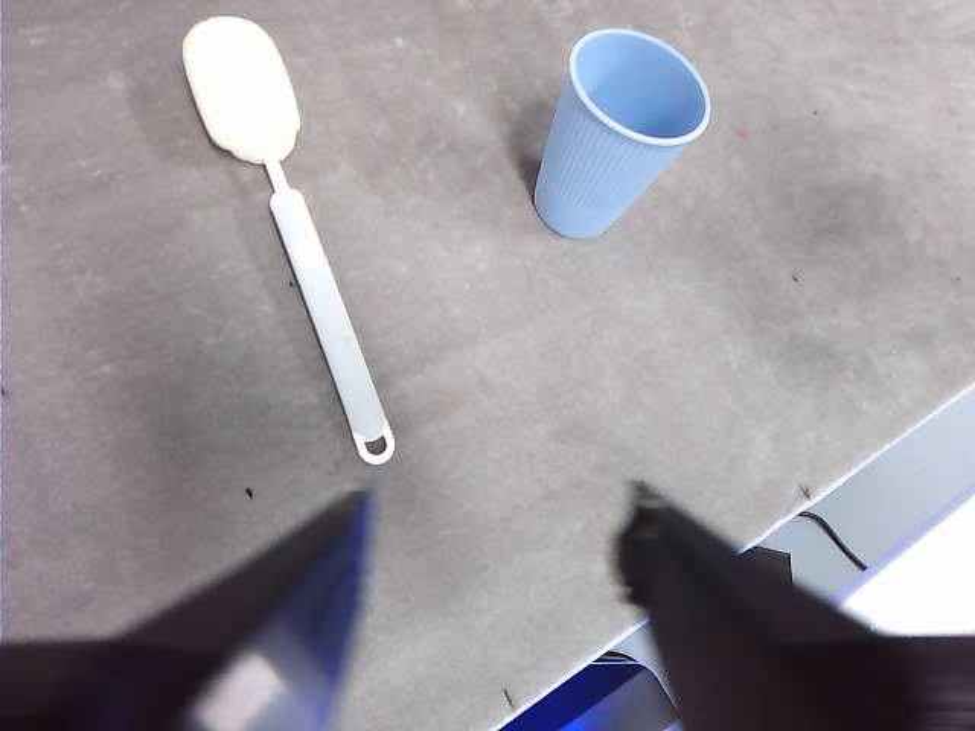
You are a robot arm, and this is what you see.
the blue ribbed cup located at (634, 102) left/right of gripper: right
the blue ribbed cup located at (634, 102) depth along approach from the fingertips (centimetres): 35
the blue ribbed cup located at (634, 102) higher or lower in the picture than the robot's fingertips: higher
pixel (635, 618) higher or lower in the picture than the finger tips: lower
